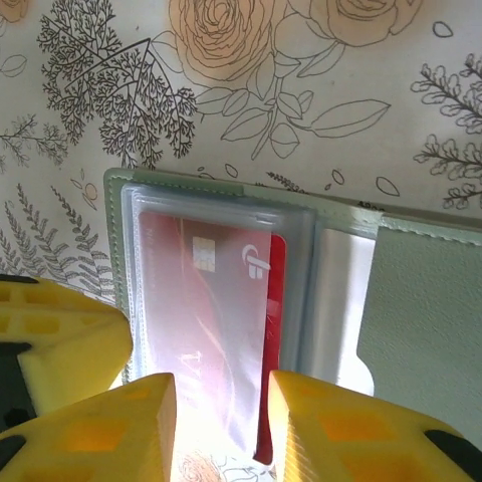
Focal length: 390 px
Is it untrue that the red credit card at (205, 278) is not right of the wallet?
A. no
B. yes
A
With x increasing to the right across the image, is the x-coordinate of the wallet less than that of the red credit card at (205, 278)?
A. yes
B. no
B
